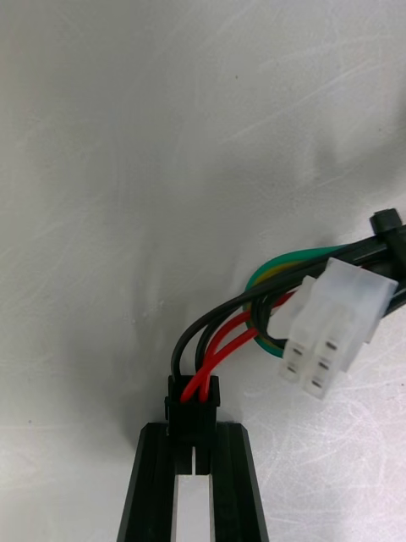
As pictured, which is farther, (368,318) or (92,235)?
(92,235)

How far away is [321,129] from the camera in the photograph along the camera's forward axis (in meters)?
0.075

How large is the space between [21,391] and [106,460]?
33mm

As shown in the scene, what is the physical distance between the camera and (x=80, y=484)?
0.341 feet

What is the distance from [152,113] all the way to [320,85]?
0.037 m

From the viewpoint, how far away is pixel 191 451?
0.090m

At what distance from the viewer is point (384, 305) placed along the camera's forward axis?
0.054 metres

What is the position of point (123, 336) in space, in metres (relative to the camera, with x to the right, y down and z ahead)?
(-0.020, 0.017, 0.089)

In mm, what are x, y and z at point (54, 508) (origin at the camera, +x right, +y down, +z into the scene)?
(-47, 77, 107)

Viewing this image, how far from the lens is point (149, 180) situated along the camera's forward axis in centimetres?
7.8

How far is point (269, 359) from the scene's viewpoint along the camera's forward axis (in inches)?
3.63

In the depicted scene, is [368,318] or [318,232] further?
[318,232]

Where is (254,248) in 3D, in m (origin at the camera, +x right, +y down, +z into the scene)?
(0.014, -0.006, 0.083)

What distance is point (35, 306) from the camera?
0.283ft

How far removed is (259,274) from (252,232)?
1.1 centimetres

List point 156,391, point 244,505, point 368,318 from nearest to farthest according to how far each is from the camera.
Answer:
1. point 368,318
2. point 244,505
3. point 156,391

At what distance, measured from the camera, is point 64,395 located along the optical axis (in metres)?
0.094

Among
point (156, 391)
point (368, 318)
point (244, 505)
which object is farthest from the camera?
point (156, 391)

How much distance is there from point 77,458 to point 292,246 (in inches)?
3.53

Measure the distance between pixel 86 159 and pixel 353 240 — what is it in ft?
0.220

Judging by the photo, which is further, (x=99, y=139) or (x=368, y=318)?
(x=99, y=139)

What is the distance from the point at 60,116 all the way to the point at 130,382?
0.070 m

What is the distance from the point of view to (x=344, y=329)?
50 millimetres
